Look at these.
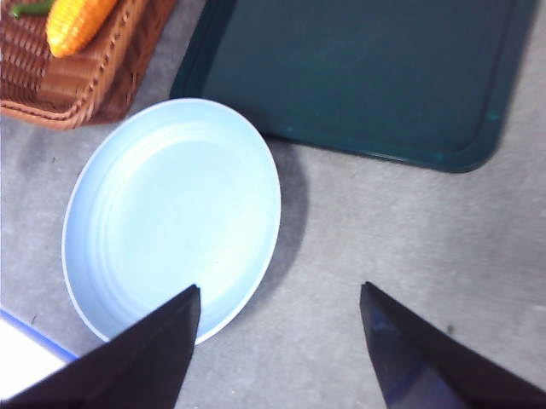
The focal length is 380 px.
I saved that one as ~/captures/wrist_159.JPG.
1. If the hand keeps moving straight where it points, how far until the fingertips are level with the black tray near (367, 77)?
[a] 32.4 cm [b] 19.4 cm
b
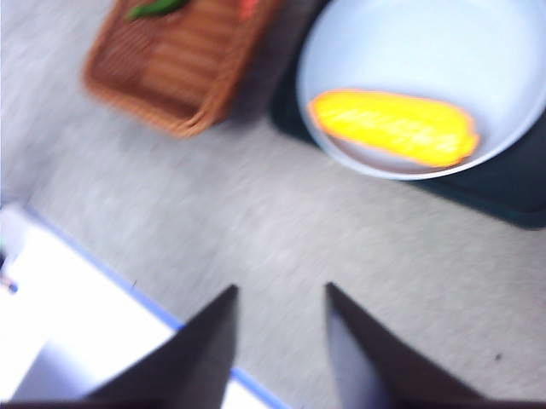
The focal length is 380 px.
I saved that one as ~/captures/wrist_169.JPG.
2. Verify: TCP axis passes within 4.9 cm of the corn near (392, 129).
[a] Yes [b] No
b
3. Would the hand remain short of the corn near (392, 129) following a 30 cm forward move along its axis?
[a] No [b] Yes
a
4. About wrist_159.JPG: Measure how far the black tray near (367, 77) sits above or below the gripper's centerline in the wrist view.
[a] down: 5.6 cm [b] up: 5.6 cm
b
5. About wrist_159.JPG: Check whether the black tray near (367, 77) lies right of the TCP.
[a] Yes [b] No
a
